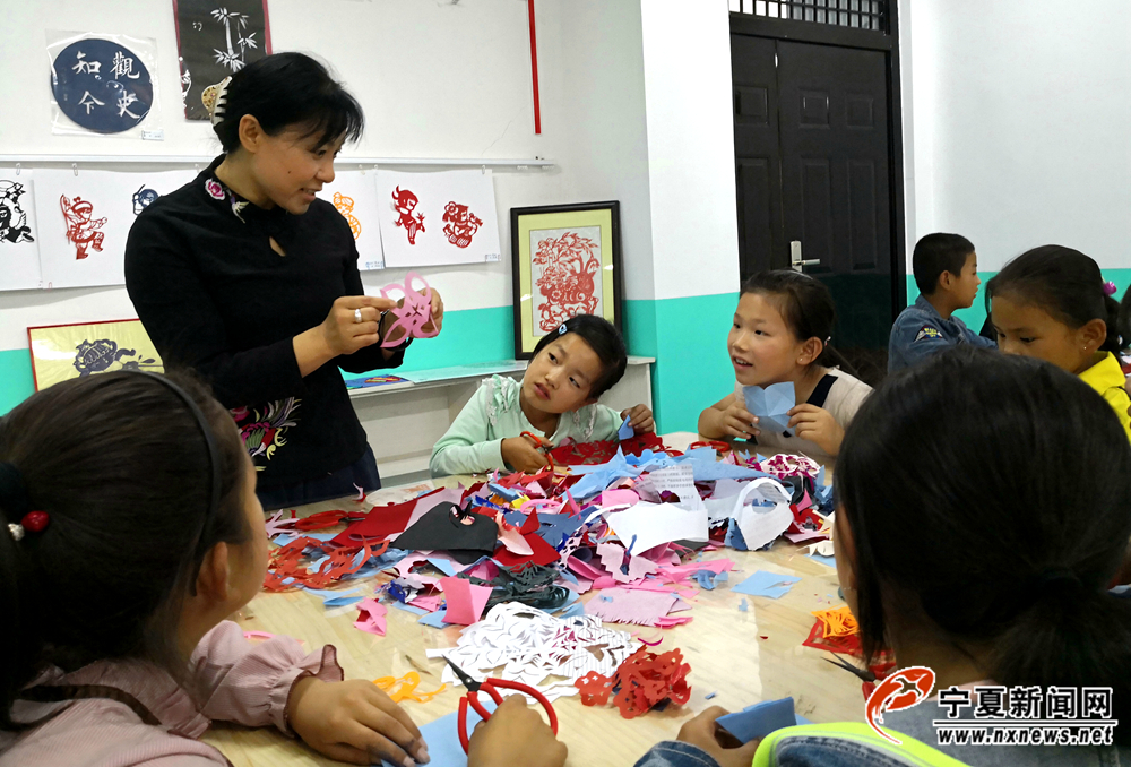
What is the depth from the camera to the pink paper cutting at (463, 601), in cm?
109.0
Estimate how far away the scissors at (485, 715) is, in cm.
84.8
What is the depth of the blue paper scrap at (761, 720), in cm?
77.4
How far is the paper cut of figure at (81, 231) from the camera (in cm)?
313.3
